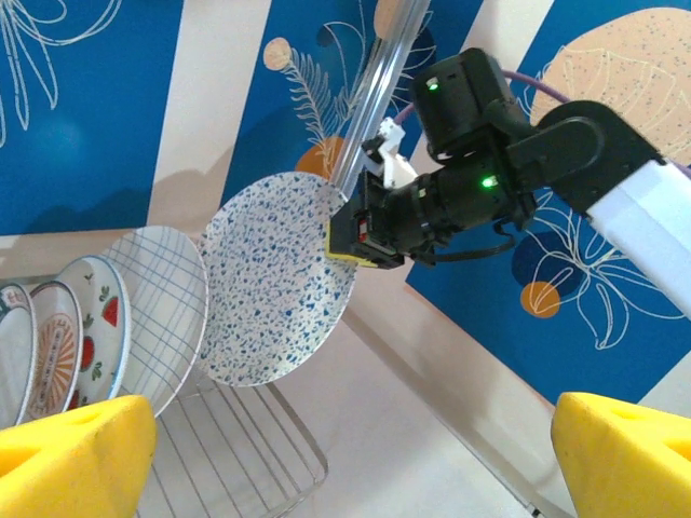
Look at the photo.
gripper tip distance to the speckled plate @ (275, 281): 38.4 cm
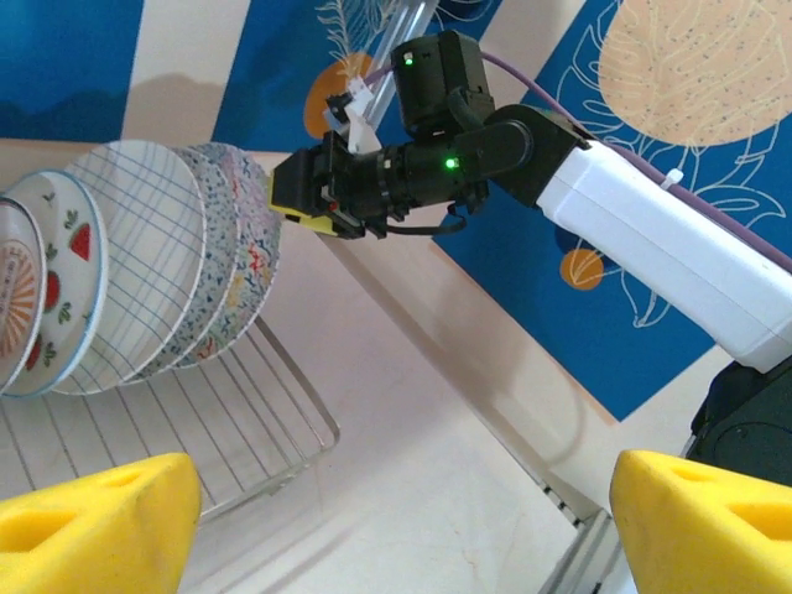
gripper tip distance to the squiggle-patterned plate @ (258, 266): 40.0 cm
